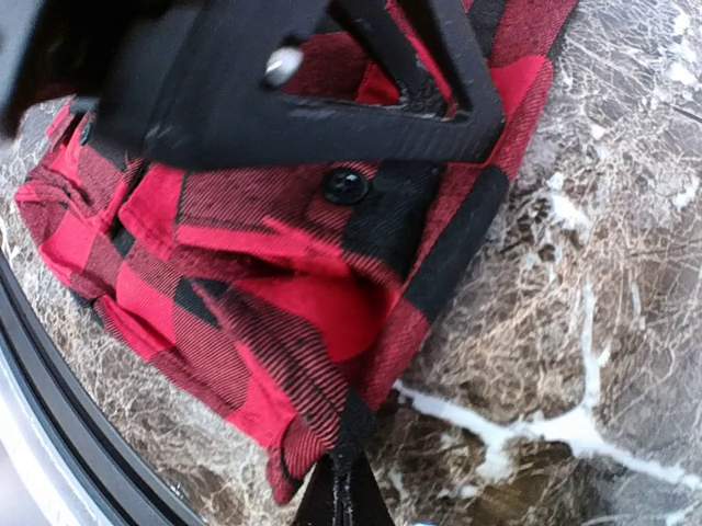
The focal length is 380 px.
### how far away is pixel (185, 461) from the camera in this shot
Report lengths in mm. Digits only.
129

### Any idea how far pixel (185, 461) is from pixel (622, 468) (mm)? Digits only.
159

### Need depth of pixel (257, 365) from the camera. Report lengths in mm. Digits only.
106

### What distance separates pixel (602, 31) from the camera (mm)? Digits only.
98

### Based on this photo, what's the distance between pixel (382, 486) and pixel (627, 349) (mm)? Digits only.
87

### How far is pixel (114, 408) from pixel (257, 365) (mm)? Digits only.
99

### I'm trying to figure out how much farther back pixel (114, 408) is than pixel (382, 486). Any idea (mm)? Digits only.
41

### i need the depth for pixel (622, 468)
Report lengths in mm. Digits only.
81

